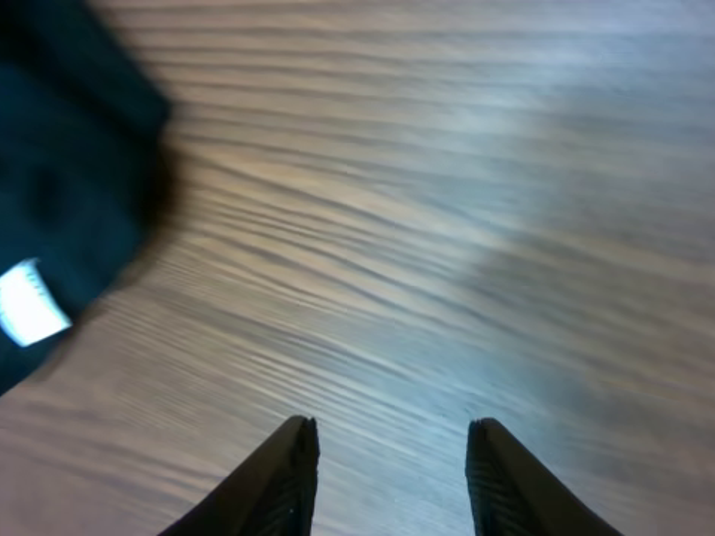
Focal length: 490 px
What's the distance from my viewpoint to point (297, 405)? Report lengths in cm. 22.8 centimeters or so.
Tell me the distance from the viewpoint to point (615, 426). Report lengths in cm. About 17.3 centimeters.
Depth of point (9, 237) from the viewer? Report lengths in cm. Roughly 22.5 centimeters.
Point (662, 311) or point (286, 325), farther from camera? Point (286, 325) is further.
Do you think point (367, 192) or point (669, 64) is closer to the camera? Point (669, 64).
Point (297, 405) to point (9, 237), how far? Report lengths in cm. My estimate is 14.9 centimeters.
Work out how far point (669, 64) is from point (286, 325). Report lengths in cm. Best guess: 17.3 centimeters.
